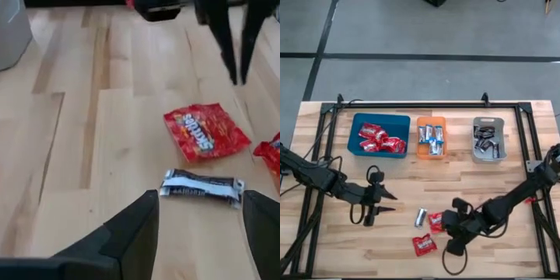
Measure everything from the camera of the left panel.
I want to know the distance between the gripper fingertips and the silver sweet seen at (202,185). A rough figure will do.
Answer:
14 centimetres
